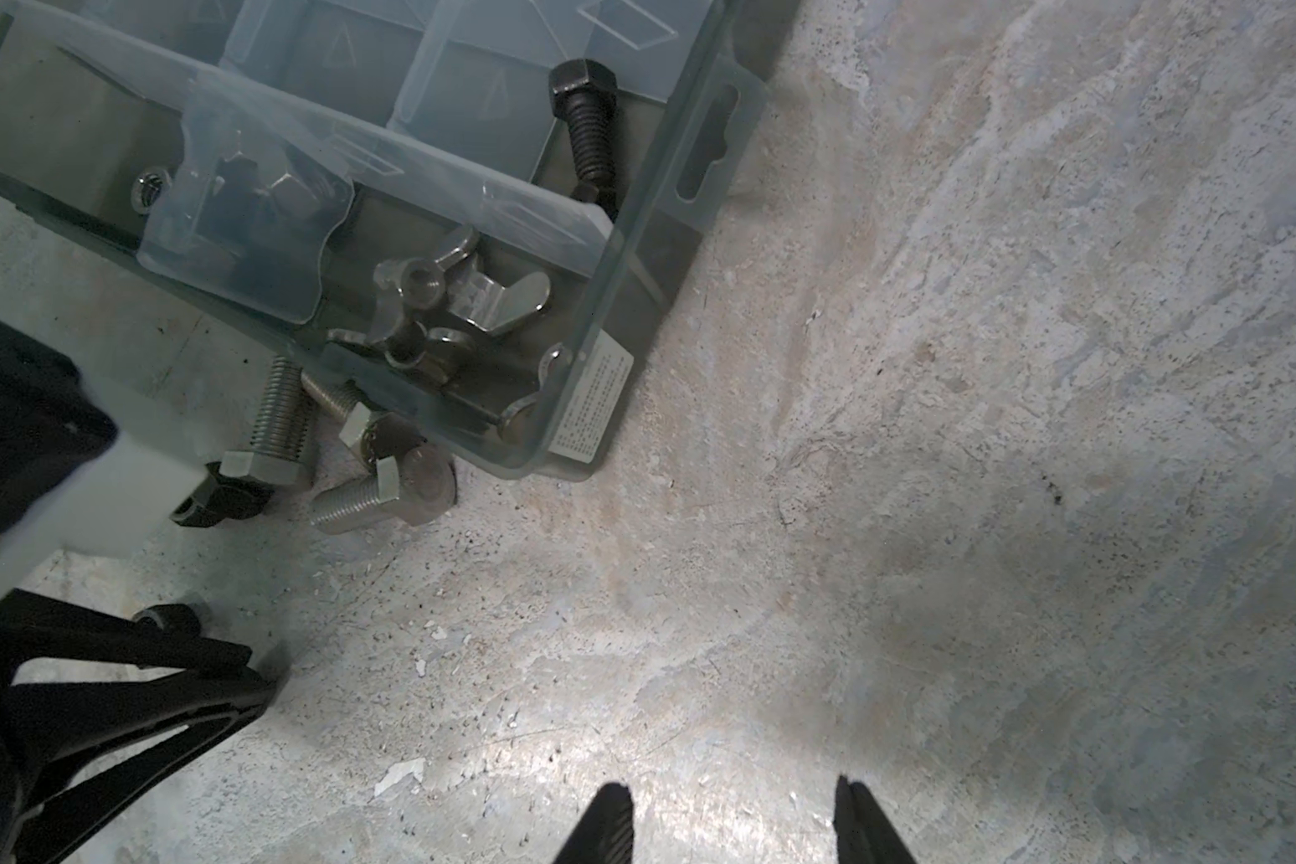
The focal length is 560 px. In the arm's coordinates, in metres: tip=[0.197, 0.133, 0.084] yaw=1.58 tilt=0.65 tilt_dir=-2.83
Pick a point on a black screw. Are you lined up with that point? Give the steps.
Black screw: at (585, 119)
Spot straight below the gripper: (777, 710)
Gap right in the picture ≈ -0.057 m
Gap up in the picture ≈ 0.181 m
Picture right, in the arm's axes = (cos(yaw), sin(yaw)) = (cos(1.58), sin(1.58)) = (-0.009, 1.000)
Picture up, in the arm's axes = (-sin(yaw), cos(yaw)) = (-1.000, -0.009)
Move = gap right · picture right + gap up · picture up = -0.057 · (-0.009, 1.000) + 0.181 · (-1.000, -0.009) = (-0.180, -0.059) m
New position = tip + move = (0.197, 0.133) + (-0.180, -0.059) = (0.017, 0.074) m
Distance to move = √((-0.180)² + (-0.059)²) = 0.189 m
Lined up (within 0.02 m)? 0.189 ≥ 0.02, so no
